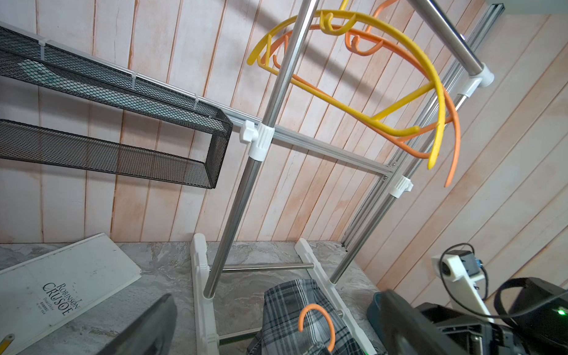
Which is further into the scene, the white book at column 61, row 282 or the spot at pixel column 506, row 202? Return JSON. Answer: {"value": "spot at pixel column 506, row 202"}
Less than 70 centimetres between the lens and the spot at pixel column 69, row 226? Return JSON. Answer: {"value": true}
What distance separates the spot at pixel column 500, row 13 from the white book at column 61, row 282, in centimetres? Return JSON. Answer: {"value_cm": 128.5}
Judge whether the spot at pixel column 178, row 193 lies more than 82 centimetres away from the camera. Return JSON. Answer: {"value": false}
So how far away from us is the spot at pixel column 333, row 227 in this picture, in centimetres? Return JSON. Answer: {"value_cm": 90.0}
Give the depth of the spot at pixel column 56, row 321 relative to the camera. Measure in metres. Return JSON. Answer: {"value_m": 0.323}
